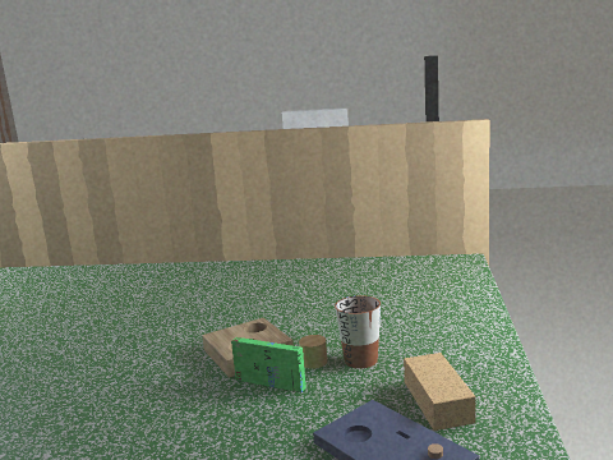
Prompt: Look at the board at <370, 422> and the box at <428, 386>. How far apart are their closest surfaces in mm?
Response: 15

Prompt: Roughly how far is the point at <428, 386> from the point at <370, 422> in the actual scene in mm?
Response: 78

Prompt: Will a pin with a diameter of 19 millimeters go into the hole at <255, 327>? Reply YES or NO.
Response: YES

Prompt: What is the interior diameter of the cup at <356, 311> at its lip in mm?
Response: 57

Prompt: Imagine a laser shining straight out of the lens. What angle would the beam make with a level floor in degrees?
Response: 15

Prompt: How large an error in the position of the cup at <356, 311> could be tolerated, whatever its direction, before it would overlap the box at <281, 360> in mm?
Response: 68

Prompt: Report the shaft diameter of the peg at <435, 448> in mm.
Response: 15

